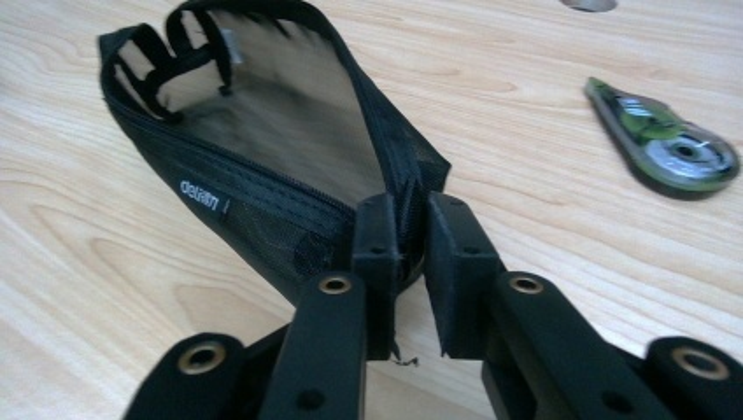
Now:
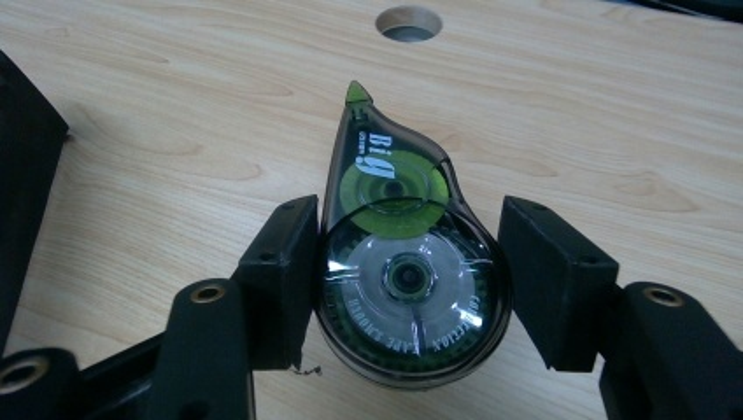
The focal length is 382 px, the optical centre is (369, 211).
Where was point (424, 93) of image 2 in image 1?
[622, 44]
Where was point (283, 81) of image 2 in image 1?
[502, 34]
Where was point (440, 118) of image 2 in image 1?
[643, 60]
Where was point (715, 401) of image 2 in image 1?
on the gripper
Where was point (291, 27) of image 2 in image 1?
[490, 0]
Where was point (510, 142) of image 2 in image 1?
[710, 76]
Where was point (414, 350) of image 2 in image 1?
out of view
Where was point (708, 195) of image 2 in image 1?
out of view
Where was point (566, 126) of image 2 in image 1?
out of view
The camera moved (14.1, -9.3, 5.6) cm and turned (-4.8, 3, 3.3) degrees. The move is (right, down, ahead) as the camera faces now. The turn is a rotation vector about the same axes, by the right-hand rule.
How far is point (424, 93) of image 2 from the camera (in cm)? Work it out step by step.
Same point in image 1: (622, 44)
Lens distortion: small
Without the rotation = (622, 44) rotated by (4.8, -3, -3.3) degrees = (593, -4)
Shift in x = 593 - 424 = 169 px
Pixels from centre = 593 - 369 = 224 px
Depth = (focal length * move right - pixels from centre * move ahead) / shift = (382 * 14.1 - 224 * 5.6) / 169 = (5386.2 - 1254.4) / 169 = 4131.8 / 169 = 24.4 cm
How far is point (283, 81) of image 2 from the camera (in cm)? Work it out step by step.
Same point in image 1: (502, 34)
Lens distortion: small
Without the rotation = (502, 34) rotated by (4.8, -3, -3.3) degrees = (474, -10)
Shift in x = 474 - 283 = 191 px
Pixels from centre = 474 - 369 = 105 px
Depth = (focal length * move right - pixels from centre * move ahead) / shift = (382 * 14.1 - 105 * 5.6) / 191 = (5386.2 - 588) / 191 = 4798.2 / 191 = 25.1 cm
